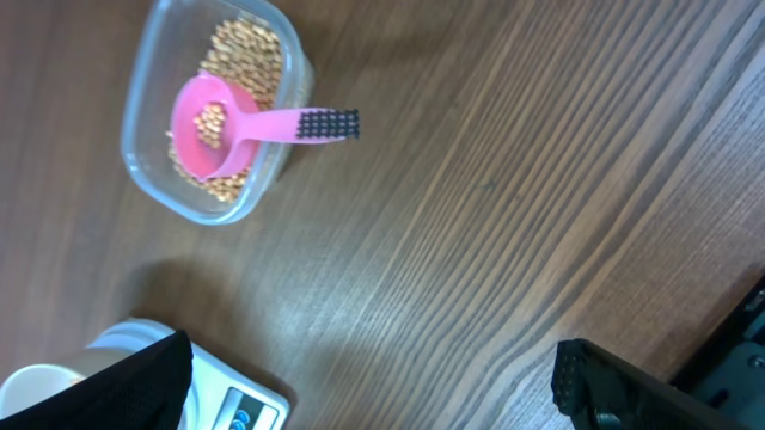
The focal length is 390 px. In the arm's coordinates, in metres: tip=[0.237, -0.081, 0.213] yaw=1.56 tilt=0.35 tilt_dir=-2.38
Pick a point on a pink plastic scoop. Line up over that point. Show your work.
Pink plastic scoop: pixel (312, 126)
Where the gripper would land: (450, 210)
Error right in the image ≈ -0.078 m
Error up in the image ≈ 0.062 m
Image right, in the arm's axes = (cos(yaw), sin(yaw)) = (cos(1.56), sin(1.56)) = (0.011, 1.000)
Image up, in the arm's axes = (-sin(yaw), cos(yaw)) = (-1.000, 0.011)
Move = error right × image right + error up × image up = -0.078 × (0.011, 1.000) + 0.062 × (-1.000, 0.011) = (-0.063, -0.077) m
New position = tip + move = (0.237, -0.081) + (-0.063, -0.077) = (0.174, -0.158) m
Distance to move = √((-0.063)² + (-0.077)²) = 0.099 m
Already lined up (within 0.02 m)? 0.099 ≥ 0.02, so no
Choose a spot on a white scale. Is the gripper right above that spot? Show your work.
White scale: pixel (230, 404)
Where the gripper would land: (450, 210)
Error right in the image ≈ -0.205 m
Error up in the image ≈ -0.201 m
Image right, in the arm's axes = (cos(yaw), sin(yaw)) = (cos(1.56), sin(1.56)) = (0.011, 1.000)
Image up, in the arm's axes = (-sin(yaw), cos(yaw)) = (-1.000, 0.011)
Move = error right × image right + error up × image up = -0.205 × (0.011, 1.000) + (-0.201) × (-1.000, 0.011) = (0.199, -0.207) m
New position = tip + move = (0.237, -0.081) + (0.199, -0.207) = (0.436, -0.288) m
Distance to move = √(0.199² + (-0.207)²) = 0.287 m
Lined up (within 0.02 m)? 0.287 ≥ 0.02, so no
